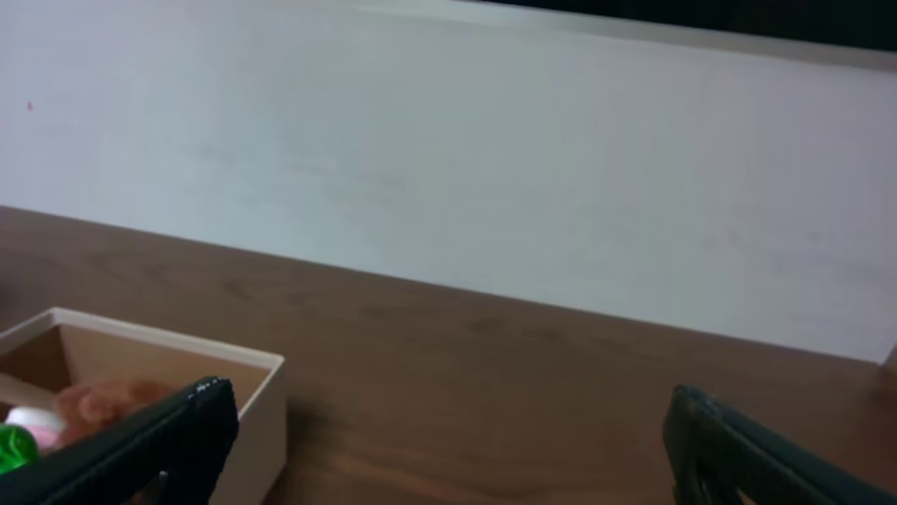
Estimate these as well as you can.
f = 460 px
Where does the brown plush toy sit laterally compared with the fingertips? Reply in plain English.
217 mm left.
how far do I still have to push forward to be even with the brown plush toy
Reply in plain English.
The brown plush toy: 142 mm.
